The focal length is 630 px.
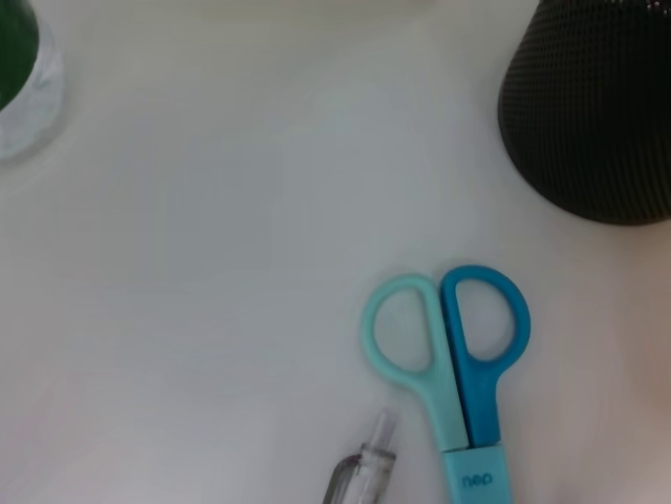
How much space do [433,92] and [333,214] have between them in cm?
5.6

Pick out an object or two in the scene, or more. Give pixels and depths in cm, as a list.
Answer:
- pen holder (597, 116): 16.1 cm

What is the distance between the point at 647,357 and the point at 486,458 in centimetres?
6.0

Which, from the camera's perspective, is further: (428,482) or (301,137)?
(301,137)

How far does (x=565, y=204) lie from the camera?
20.4cm

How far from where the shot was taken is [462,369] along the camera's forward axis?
0.188 metres

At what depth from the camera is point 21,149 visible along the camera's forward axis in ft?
0.700

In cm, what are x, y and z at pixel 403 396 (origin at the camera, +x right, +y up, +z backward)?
(1.8, -4.3, -19.2)

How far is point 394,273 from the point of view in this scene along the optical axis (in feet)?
0.666

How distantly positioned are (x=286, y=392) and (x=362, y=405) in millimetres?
23

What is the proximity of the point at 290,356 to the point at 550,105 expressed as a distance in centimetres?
10.4

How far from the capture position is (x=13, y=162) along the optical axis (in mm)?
214

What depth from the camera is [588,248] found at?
8.07 inches

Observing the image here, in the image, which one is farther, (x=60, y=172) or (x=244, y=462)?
(x=60, y=172)

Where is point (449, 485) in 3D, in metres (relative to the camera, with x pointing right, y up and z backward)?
(0.030, -0.066, -0.182)

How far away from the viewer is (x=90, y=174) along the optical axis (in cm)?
21.2

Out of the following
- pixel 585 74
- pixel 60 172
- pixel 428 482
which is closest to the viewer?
pixel 585 74

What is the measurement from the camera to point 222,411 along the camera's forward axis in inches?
7.54
